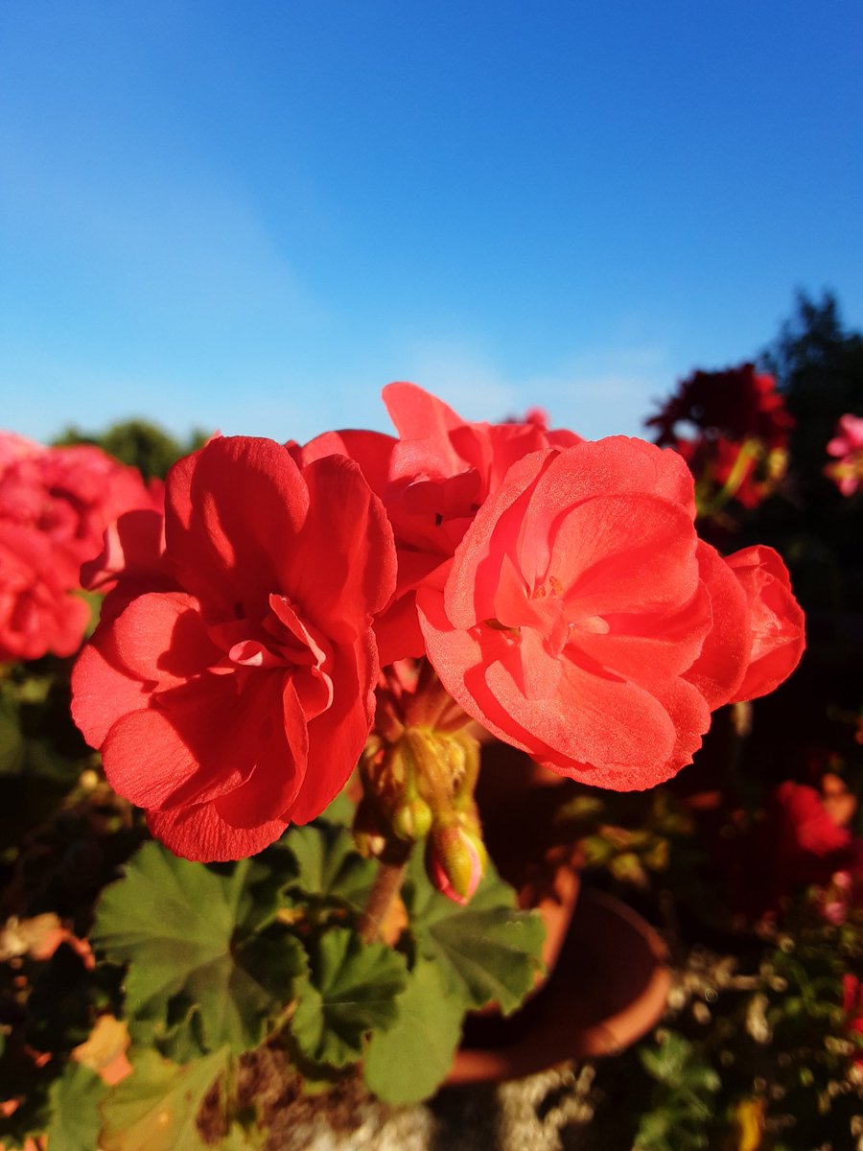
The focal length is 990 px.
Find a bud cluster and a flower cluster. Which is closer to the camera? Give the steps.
Bud cluster: pixel (422, 781), depth ≈ 14.8 cm
Flower cluster: pixel (413, 579), depth ≈ 12.8 cm
Comparison: 12.8 < 14.8
Closer to the camera: flower cluster
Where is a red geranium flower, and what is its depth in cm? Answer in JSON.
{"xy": [242, 648], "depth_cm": 12.9}
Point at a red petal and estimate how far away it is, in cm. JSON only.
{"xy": [341, 551], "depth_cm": 12.4}
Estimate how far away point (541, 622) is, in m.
0.123
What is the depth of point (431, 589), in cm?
12.6
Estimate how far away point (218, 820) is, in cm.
12.9
